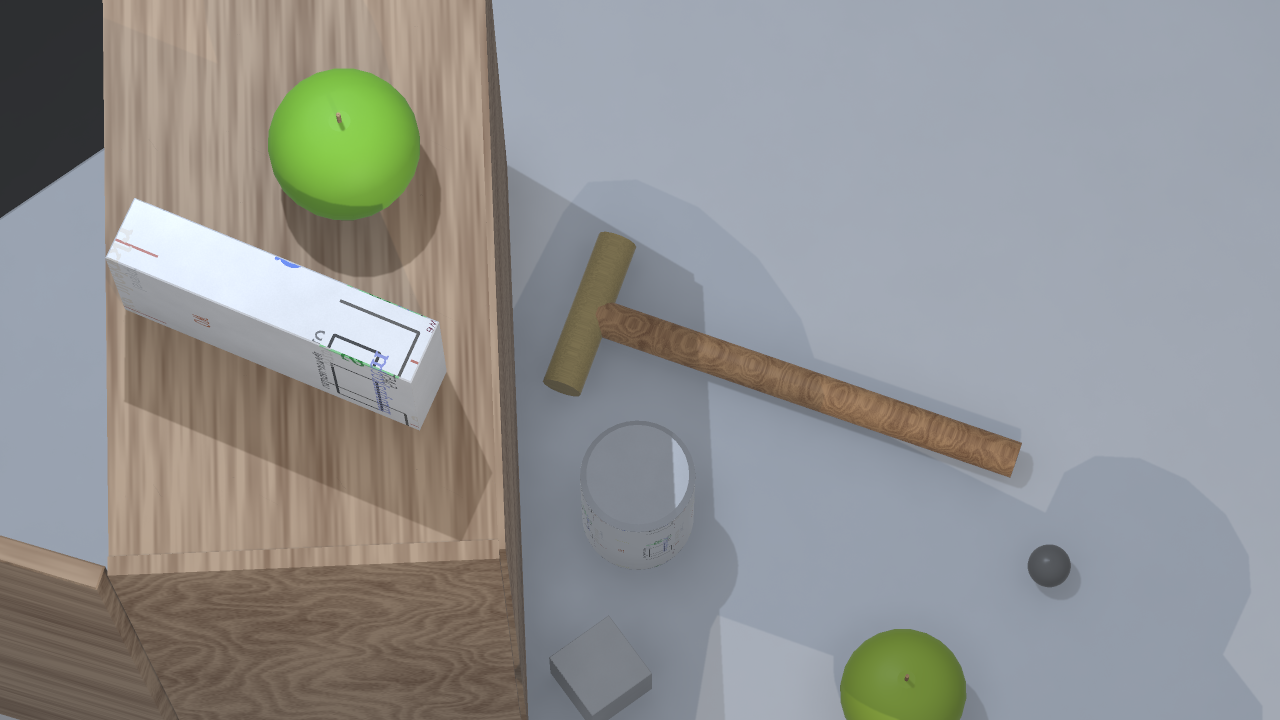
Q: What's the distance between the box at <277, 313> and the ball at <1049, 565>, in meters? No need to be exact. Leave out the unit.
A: 0.7
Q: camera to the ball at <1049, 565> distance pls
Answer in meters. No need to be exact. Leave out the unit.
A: 2.9
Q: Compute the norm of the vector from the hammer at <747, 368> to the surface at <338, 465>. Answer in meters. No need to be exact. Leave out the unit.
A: 0.6
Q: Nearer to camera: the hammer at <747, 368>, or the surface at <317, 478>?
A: surface at <317, 478>
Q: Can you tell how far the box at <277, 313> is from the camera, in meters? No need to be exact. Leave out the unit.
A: 2.3
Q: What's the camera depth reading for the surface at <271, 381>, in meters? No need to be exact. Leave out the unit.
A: 2.4
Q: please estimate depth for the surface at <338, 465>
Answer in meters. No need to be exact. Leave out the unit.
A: 2.4
